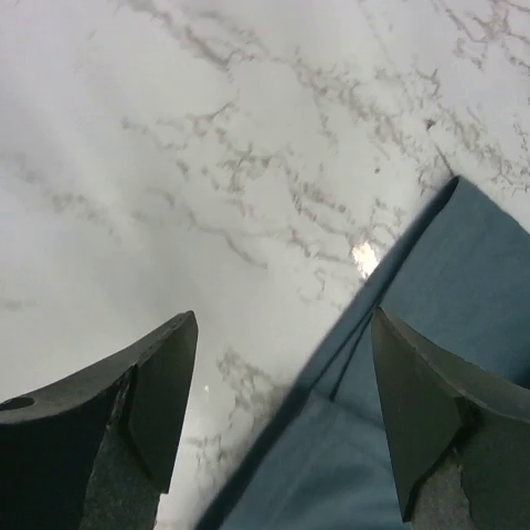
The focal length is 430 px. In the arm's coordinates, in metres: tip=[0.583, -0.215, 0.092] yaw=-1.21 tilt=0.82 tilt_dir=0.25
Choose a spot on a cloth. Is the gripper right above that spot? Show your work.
Cloth: pixel (468, 278)
Spot straight below the gripper: (267, 294)
Error right in the picture ≈ 0.110 m
Error up in the picture ≈ 0.006 m
Picture right, in the arm's axes = (cos(yaw), sin(yaw)) = (cos(-1.21), sin(-1.21)) = (0.353, -0.936)
Picture up, in the arm's axes = (-sin(yaw), cos(yaw)) = (0.936, 0.353)
Move = error right · picture right + error up · picture up = 0.110 · (0.353, -0.936) + 0.006 · (0.936, 0.353) = (0.044, -0.101) m
New position = tip + move = (0.583, -0.215) + (0.044, -0.101) = (0.627, -0.316) m
Distance to move = √(0.044² + (-0.101)²) = 0.110 m
Lined up (within 0.02 m)? 0.110 ≥ 0.02, so no
